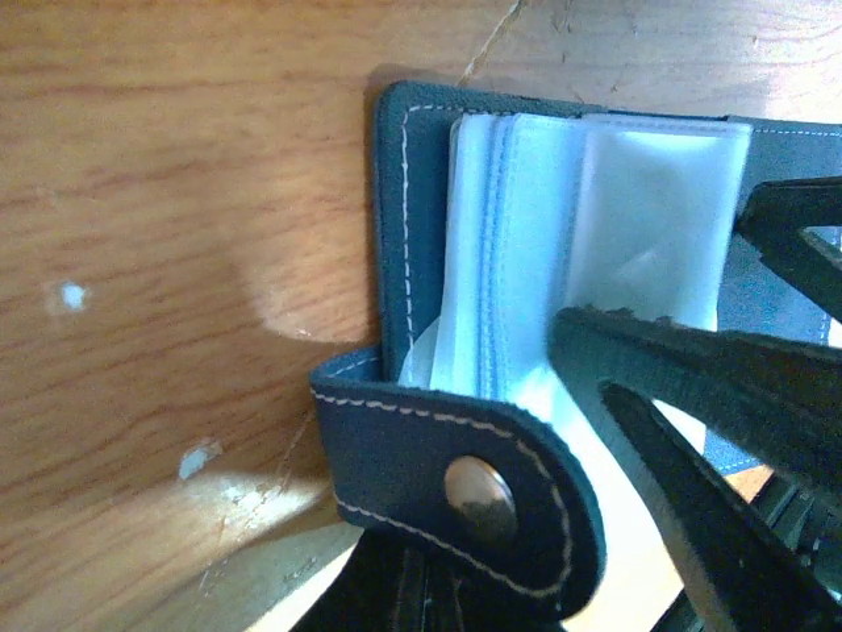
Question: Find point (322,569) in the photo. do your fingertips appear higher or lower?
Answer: Higher

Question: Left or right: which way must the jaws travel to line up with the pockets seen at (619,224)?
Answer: right

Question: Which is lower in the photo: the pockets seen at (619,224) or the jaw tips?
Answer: The jaw tips

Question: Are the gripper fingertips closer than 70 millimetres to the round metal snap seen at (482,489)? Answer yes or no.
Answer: Yes

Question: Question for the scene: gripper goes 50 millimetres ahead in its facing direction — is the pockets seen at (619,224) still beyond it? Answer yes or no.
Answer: No

